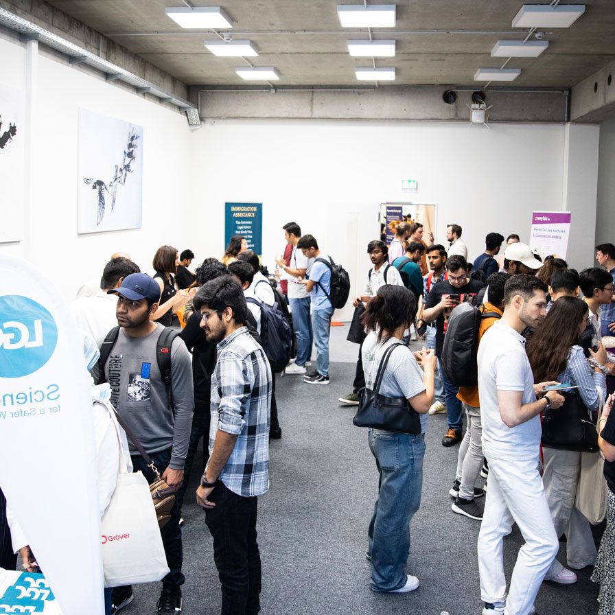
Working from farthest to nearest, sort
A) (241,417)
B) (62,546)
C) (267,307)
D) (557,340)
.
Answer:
(267,307) → (557,340) → (241,417) → (62,546)

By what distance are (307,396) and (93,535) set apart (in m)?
4.97

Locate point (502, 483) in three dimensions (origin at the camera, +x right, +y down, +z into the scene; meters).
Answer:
(0.84, 0.76, 2.80)

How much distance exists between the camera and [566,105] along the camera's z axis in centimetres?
1147

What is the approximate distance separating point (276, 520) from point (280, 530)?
14cm

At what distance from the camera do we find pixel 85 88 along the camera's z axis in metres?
8.02

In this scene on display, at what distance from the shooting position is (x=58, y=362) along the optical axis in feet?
5.83

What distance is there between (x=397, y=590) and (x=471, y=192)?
9.66 metres

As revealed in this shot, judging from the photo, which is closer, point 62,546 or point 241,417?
point 62,546

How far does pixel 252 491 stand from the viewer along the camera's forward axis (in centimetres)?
258

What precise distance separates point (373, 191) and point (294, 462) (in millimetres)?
7883

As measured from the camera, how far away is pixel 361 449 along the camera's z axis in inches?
207

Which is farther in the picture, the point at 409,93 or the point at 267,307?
the point at 409,93

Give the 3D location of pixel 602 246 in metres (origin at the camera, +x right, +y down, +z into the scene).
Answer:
(3.15, -0.65, 6.91)

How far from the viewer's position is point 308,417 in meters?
6.05

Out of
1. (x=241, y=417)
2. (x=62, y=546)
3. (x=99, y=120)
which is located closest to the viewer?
(x=62, y=546)

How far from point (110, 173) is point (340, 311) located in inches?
184

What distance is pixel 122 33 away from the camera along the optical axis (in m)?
8.33

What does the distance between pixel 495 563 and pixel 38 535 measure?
2.06 metres

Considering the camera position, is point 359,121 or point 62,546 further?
point 359,121

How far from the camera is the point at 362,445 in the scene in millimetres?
5359

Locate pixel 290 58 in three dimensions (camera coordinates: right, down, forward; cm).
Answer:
(-25, -367, 956)

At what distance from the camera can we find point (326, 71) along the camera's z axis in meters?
10.5
